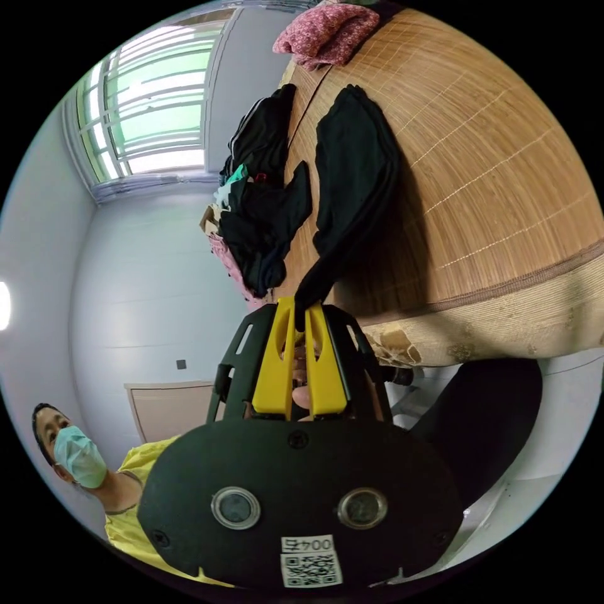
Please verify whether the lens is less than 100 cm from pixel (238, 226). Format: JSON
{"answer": true}
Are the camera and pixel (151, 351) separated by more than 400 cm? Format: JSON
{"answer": false}
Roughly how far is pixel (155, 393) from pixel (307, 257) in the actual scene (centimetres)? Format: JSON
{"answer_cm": 256.0}
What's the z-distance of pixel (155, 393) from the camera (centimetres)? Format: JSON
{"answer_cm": 163.3}
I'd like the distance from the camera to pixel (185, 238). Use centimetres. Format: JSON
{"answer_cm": 215.3}
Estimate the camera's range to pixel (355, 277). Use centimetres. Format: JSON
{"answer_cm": 33.8}
